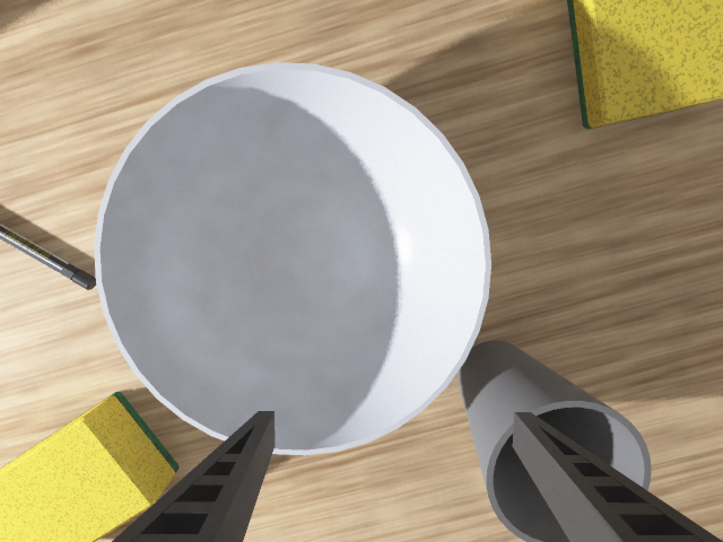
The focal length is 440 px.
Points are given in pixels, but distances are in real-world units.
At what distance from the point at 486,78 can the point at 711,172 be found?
158mm

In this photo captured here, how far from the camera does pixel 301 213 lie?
0.939ft

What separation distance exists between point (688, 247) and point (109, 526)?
421 millimetres

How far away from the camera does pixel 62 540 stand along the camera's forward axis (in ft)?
0.935

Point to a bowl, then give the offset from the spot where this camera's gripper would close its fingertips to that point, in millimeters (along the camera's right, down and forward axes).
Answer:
(293, 256), offset (-54, -53, 169)

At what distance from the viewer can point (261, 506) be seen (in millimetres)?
325

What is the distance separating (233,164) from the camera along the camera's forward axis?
0.263 metres

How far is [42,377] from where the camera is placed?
0.310 meters

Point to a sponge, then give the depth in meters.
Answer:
(645, 57), 0.248 meters

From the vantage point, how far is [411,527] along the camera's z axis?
327 millimetres

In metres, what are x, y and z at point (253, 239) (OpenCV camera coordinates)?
(-0.071, -0.021, 0.289)

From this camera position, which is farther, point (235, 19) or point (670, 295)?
point (670, 295)

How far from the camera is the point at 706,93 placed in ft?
0.823

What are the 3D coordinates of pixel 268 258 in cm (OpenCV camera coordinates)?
(-6.2, -0.9, 29.1)

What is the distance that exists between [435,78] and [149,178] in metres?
0.180

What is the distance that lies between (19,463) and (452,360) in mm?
277

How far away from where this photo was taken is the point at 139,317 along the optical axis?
24.2 cm

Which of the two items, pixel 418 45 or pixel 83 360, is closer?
pixel 418 45

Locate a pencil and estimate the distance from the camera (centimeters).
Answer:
[48,259], 28.8 centimeters

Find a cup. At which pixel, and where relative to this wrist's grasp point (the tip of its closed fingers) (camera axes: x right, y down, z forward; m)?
(537,391), offset (0.073, 0.012, 0.083)

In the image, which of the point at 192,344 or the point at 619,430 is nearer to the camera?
the point at 619,430
